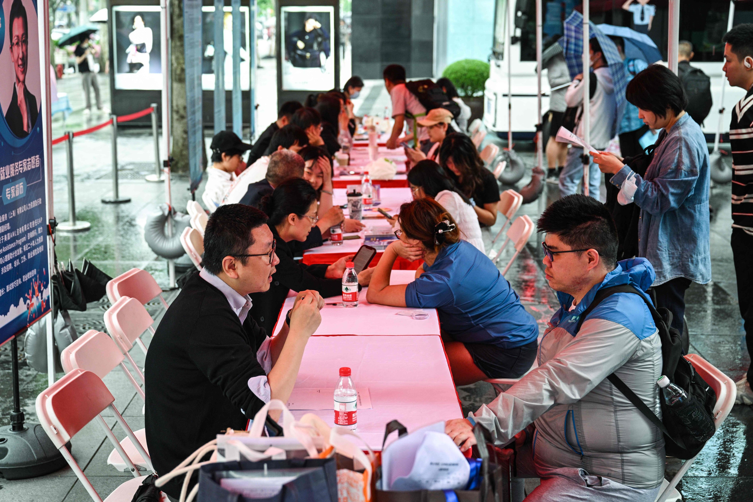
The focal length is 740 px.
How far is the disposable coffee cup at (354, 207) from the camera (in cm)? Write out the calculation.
Edge pixels: (354, 190), (357, 219)
True span ≈ 20.9 cm
Span in the image = √((357 − 354)² + (219 − 190)²) = 29 px
Distance from the camera = focal length × true span ÷ span in the image = 740 × 20.9 ÷ 29 = 533.3 cm
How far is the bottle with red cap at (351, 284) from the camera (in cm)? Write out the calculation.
Edge pixels: (350, 261), (350, 307)
True span ≈ 21.7 cm
Span in the image = 307 − 261 = 46 px
Distance from the camera = focal length × true span ÷ span in the image = 740 × 21.7 ÷ 46 = 349.1 cm
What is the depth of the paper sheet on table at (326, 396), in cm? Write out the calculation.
Edge pixels: (288, 400), (370, 399)
True span ≈ 27.2 cm
Span in the image = √((370 − 288)² + (400 − 399)²) = 82 px
Distance from the camera = focal length × true span ÷ span in the image = 740 × 27.2 ÷ 82 = 245.5 cm
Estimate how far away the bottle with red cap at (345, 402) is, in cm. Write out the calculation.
Edge pixels: (346, 367), (346, 428)
True span ≈ 18.5 cm
Span in the image = 428 − 367 = 61 px
Distance from the camera = focal length × true span ÷ span in the image = 740 × 18.5 ÷ 61 = 224.4 cm
